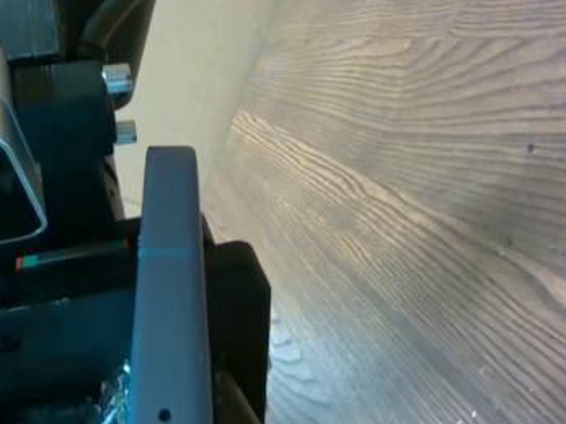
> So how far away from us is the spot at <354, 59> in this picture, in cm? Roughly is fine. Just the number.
57
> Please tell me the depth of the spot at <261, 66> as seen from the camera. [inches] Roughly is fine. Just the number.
34
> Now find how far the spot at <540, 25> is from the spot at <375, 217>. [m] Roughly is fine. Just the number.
0.17
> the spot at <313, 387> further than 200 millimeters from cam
Yes
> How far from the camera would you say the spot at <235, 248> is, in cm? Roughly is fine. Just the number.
13
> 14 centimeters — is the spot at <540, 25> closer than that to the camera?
No
